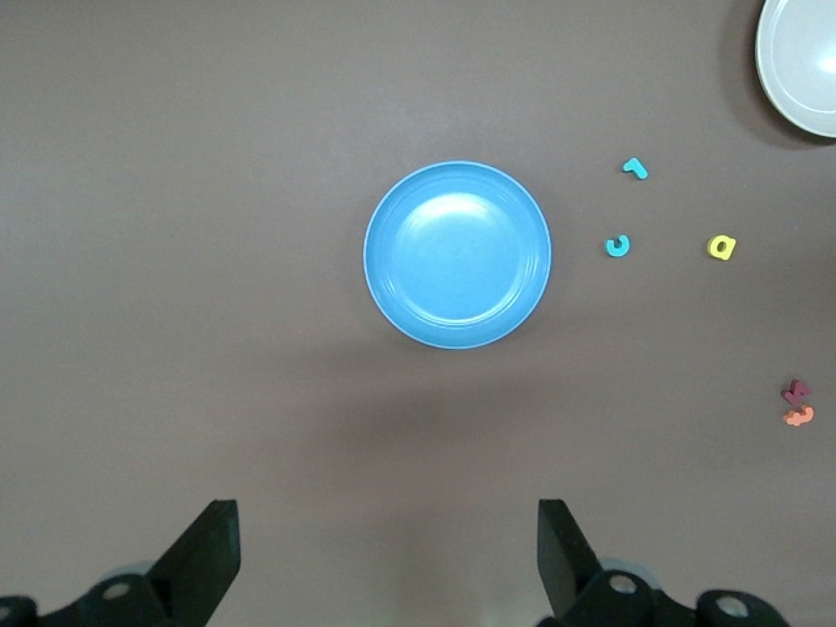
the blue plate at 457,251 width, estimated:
19 centimetres
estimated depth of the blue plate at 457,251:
55 centimetres
